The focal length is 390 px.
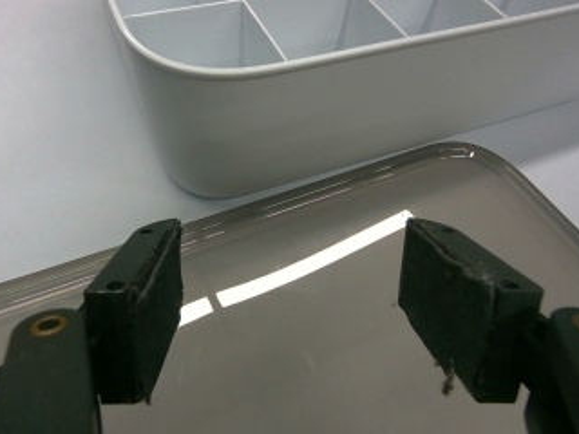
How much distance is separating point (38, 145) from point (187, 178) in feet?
0.290

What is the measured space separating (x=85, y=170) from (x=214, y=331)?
104mm

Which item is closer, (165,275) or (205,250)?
(165,275)

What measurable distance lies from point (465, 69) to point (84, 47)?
0.219 m

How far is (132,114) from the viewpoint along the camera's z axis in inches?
8.33

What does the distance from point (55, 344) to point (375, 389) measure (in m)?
0.122

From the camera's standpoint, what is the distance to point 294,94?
137 millimetres

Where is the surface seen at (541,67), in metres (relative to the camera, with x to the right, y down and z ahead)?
(0.124, -0.074, 0.202)

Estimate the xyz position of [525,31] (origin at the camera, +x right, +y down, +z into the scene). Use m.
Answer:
(0.095, -0.075, 0.165)

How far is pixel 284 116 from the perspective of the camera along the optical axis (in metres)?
0.146

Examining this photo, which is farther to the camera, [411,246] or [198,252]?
[198,252]

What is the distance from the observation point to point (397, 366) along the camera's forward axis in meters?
0.156

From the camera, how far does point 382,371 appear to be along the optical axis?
6.07 inches

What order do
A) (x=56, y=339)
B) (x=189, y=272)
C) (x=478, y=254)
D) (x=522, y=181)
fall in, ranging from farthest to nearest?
(x=522, y=181)
(x=189, y=272)
(x=478, y=254)
(x=56, y=339)

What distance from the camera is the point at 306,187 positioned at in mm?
195

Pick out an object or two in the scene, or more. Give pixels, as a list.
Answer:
- clear lid (312,380)

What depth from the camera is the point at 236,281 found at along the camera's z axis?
165 mm

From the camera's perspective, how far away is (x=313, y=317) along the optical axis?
162 mm
